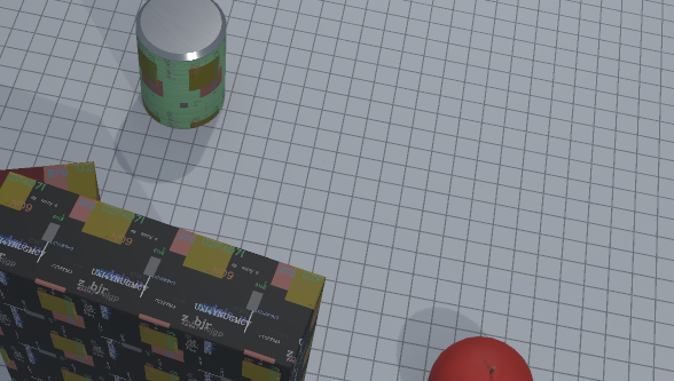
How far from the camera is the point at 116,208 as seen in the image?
63.4 centimetres

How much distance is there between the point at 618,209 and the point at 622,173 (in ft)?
0.131

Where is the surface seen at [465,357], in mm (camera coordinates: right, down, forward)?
(97, 125, 845)

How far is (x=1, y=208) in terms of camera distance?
2.058ft

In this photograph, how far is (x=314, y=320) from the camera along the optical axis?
657mm

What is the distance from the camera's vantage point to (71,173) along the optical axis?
803mm

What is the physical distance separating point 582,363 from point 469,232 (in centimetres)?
14.7

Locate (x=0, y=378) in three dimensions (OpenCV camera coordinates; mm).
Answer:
(-259, 145, 876)

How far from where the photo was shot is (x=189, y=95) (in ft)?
3.137

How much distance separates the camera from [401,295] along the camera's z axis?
3.098 ft

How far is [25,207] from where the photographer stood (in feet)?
2.064

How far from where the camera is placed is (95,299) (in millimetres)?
606

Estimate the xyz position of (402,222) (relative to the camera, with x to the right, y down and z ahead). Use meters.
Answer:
(0.057, 0.028, 0.979)

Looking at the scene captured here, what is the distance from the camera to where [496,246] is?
97.7cm
